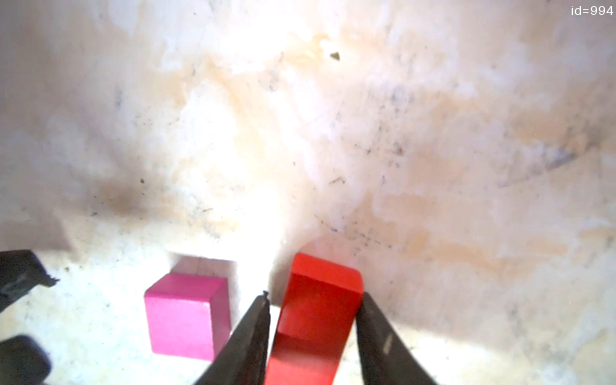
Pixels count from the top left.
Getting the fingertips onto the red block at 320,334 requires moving 0.4 cm to the right, 0.0 cm down and 0.8 cm back.
